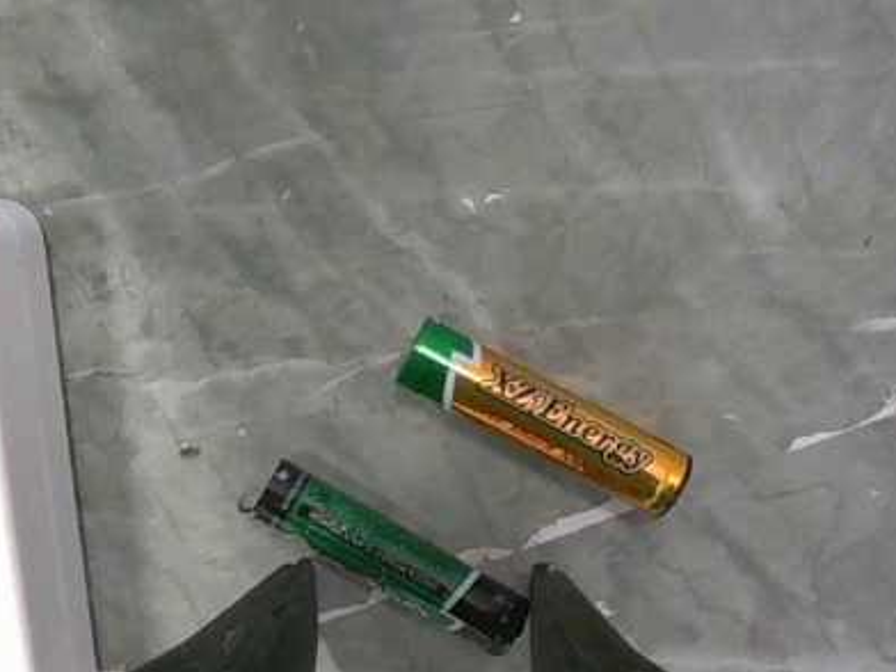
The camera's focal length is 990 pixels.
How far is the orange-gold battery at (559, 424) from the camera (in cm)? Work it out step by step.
Physical size ~ 4.2 cm
Edges: (409, 347), (682, 487)
Size in the image = sqrt((682 - 409)**2 + (487 - 347)**2) = 307 px
Distance = focal length * physical size / size in the image = 990 * 4.2 / 307 = 13.5 cm
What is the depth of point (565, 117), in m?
0.133
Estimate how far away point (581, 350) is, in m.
0.142
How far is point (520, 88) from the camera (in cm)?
13.2
